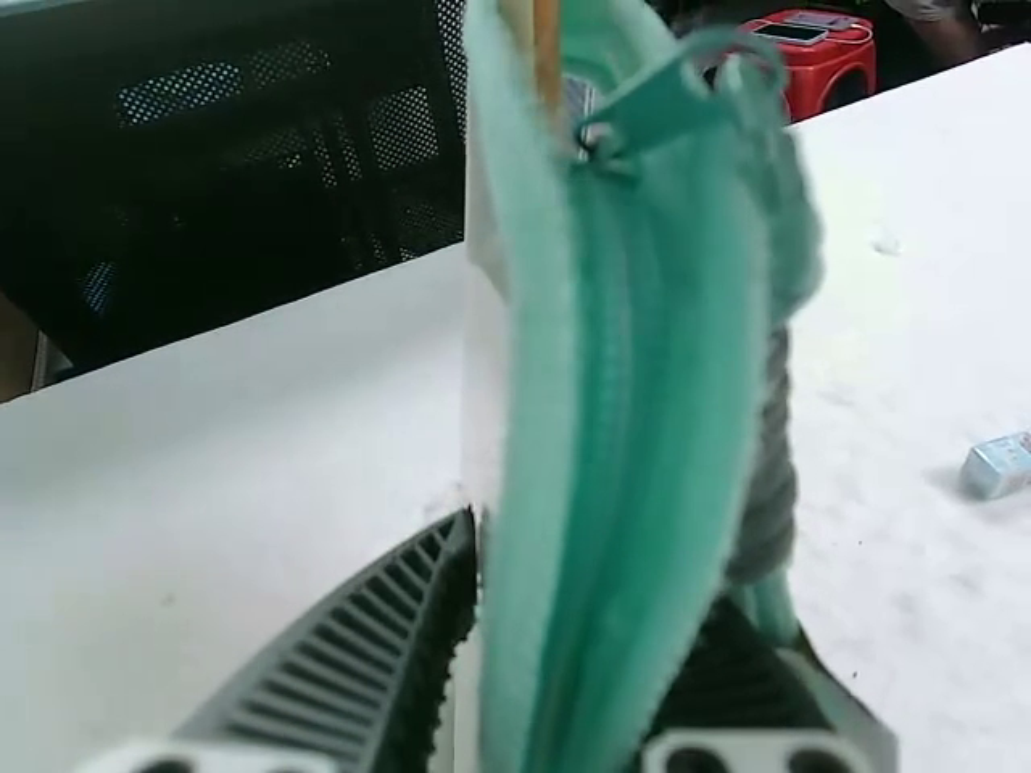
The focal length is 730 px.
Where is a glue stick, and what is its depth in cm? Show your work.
Position in the image: (997, 466)
Edges: (991, 441), (1005, 497)
Size in pixels = sqrt((1005 - 991)^2 + (497 - 441)^2) = 58 px
Actual size: about 2.2 cm
Distance from the camera = focal length * actual size / size in pixels = 730 * 2.2 / 58 = 27.7 cm
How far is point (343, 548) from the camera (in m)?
0.31
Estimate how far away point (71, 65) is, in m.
0.34
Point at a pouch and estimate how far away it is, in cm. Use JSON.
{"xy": [630, 403], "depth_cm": 9.0}
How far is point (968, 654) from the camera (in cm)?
24.2
